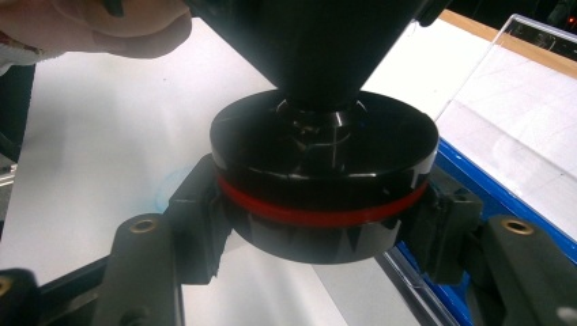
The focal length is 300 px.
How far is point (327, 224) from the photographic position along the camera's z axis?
0.219 feet

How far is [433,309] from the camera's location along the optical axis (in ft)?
0.448

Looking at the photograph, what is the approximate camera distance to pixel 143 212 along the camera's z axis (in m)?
0.180

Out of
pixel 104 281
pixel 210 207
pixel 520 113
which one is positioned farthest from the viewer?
pixel 520 113

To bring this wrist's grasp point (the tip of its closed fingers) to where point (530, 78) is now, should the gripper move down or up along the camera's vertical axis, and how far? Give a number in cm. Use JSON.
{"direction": "up", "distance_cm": 5.7}

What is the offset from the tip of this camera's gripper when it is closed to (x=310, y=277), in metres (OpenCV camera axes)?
(0.003, 0.053, 0.040)

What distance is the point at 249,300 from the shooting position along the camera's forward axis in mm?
144

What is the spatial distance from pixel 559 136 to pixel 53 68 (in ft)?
1.519

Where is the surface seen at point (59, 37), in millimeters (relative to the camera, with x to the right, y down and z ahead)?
(-97, -53, 124)

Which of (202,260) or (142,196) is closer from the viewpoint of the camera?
(202,260)

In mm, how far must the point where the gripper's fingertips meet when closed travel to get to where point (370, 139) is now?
45

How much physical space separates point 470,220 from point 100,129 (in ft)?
0.839

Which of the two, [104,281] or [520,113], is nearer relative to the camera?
[104,281]

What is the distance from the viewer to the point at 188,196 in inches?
2.84

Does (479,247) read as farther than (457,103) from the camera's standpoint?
No

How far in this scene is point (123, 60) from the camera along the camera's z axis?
31.1 cm

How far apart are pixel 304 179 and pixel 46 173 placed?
21.8cm

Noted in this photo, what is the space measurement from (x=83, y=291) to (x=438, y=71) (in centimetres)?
34.4

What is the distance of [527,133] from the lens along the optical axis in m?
0.239

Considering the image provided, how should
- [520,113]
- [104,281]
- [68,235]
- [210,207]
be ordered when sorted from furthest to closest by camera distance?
[520,113]
[68,235]
[210,207]
[104,281]

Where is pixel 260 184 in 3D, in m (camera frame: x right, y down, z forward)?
(-0.006, 0.005, 0.065)

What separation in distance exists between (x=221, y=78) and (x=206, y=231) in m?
0.246

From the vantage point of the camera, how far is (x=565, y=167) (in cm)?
21.3

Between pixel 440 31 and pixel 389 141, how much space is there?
396 mm

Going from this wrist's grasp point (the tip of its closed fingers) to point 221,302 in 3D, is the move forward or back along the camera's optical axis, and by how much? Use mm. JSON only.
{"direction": "forward", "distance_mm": 31}

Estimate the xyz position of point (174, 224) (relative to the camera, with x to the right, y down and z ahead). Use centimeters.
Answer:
(-2.7, 1.5, 7.0)

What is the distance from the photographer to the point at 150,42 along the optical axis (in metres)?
0.126
